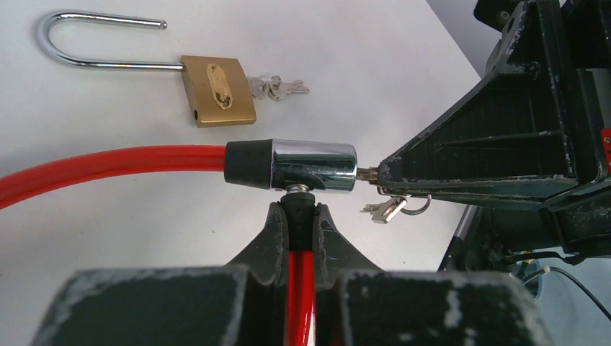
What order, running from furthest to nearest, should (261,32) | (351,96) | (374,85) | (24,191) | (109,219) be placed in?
(374,85) → (351,96) → (261,32) → (109,219) → (24,191)

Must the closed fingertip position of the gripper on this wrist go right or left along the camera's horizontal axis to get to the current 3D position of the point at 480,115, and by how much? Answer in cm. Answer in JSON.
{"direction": "right", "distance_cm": 8.8}

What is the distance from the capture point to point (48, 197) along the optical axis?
16.9 cm

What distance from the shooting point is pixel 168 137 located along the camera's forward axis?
0.21 meters

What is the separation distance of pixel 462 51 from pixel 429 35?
138 millimetres

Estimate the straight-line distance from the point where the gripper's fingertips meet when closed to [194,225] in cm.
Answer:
9.4

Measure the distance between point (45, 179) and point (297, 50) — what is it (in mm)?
243

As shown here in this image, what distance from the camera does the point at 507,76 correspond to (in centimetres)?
15.0

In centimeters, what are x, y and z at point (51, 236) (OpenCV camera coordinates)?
(-13.7, 3.3, 16.4)

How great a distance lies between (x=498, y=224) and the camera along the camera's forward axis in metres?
0.36

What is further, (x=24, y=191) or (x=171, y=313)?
(x=24, y=191)

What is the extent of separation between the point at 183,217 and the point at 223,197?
30mm

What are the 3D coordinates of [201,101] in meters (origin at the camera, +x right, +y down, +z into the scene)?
(-0.076, -0.052, 0.221)

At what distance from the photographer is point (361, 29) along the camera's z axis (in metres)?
0.39

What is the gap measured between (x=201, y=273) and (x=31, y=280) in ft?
0.59

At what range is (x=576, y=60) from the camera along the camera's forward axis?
0.467 ft

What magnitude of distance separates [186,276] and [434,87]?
0.46 metres

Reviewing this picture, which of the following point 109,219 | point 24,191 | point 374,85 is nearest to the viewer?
point 24,191

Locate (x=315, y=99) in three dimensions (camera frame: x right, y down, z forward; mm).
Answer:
(9, -74, 304)

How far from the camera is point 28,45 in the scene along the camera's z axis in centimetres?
18.8

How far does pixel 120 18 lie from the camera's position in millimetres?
221

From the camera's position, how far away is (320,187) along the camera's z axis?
141 millimetres

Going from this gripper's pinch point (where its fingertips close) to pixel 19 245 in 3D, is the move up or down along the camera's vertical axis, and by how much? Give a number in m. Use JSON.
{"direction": "down", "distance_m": 0.019}

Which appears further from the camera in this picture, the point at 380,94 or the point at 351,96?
the point at 380,94

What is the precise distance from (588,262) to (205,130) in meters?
0.65

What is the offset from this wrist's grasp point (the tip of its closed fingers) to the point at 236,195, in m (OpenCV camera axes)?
(-0.050, -0.002, 0.078)

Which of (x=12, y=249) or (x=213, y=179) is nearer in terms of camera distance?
(x=12, y=249)
